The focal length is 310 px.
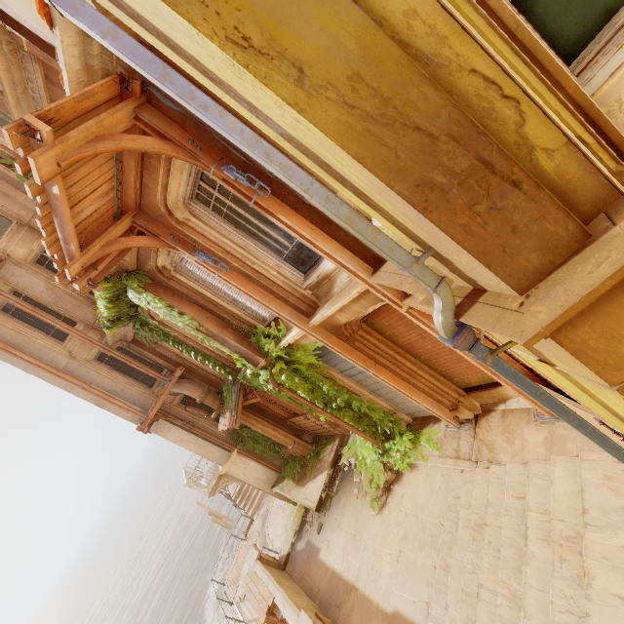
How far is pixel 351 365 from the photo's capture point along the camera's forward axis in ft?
26.5

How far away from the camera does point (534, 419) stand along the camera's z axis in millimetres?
6203

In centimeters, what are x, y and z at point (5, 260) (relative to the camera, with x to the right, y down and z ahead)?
(-1132, -189, 1152)

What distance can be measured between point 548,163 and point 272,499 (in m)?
20.8

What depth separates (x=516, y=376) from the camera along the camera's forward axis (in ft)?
8.91

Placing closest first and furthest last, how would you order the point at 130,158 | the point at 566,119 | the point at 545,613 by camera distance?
1. the point at 566,119
2. the point at 545,613
3. the point at 130,158

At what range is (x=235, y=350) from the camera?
337 inches

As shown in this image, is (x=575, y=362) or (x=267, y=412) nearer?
(x=575, y=362)

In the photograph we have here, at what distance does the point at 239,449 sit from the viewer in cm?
1398

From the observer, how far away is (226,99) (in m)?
2.15

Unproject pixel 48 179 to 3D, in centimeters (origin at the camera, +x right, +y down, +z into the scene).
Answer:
(-283, -142, 335)

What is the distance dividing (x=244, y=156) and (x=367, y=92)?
301 centimetres

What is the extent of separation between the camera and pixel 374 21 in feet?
5.09

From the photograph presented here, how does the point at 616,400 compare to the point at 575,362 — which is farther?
the point at 616,400

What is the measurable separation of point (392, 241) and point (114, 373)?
14.4m

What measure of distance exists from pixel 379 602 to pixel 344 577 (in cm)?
146

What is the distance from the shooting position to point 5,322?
39.7 feet

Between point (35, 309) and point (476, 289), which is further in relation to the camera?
point (35, 309)

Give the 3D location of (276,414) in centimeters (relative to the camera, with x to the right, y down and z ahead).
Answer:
(-150, 434, 1316)

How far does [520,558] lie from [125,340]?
42.2 feet

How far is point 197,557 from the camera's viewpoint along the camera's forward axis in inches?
1758

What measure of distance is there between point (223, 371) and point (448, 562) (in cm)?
779

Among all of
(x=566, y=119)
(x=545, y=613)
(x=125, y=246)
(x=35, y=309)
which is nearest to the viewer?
(x=566, y=119)
